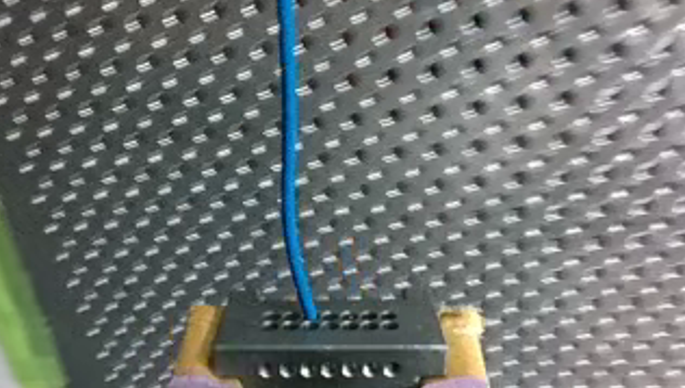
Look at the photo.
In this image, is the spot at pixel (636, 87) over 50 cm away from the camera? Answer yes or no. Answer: no
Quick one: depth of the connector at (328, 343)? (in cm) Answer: about 11.2 cm
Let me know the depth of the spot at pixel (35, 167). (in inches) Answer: about 14.6 in
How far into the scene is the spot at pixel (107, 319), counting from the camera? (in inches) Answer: about 16.6 in
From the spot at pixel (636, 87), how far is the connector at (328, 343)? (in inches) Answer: about 9.7 in
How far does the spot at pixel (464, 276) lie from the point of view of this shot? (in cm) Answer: about 36.7 cm
